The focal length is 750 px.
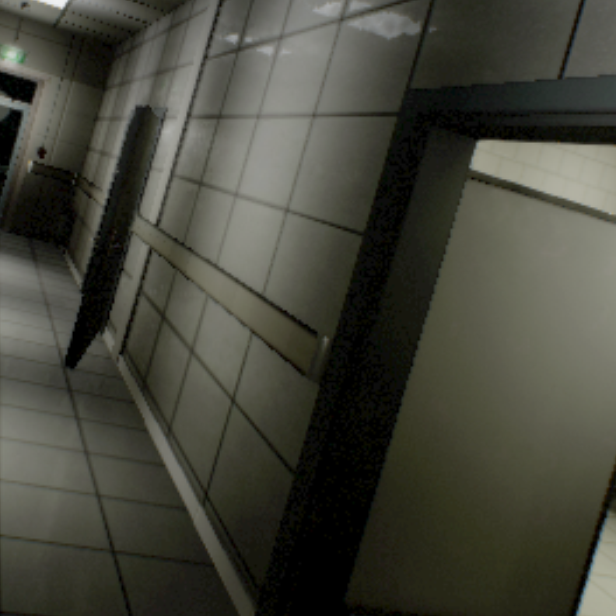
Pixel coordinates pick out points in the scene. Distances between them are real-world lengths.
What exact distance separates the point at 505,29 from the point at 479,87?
0.67 feet

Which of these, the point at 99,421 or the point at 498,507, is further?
the point at 99,421

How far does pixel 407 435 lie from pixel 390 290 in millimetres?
657

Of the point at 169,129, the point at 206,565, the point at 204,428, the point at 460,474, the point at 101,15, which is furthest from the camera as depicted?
the point at 101,15

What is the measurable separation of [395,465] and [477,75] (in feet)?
5.01

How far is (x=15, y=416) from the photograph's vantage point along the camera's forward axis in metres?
4.35

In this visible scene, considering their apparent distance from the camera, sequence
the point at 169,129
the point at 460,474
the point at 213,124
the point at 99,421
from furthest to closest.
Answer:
the point at 169,129
the point at 213,124
the point at 99,421
the point at 460,474

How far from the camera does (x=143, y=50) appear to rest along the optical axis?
8.57m

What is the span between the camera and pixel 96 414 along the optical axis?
15.9 feet

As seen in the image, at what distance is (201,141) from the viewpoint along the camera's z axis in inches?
210

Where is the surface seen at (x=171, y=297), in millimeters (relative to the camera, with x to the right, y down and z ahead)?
(-970, -93, 5165)

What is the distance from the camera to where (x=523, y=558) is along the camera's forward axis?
351cm

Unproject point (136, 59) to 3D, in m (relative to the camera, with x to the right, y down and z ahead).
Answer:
(-2.17, -3.16, 8.89)

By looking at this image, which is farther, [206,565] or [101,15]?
[101,15]

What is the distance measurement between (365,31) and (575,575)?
8.26ft

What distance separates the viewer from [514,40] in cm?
237

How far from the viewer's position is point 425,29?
2853 millimetres

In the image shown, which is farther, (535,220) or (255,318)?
(255,318)

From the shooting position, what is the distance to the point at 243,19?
5042 mm

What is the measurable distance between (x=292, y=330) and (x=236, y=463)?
30.2 inches

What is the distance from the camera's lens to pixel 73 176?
11301 mm

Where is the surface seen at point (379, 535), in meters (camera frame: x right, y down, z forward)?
(0.25, 0.86, 3.19)

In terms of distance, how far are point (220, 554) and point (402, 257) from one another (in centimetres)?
165
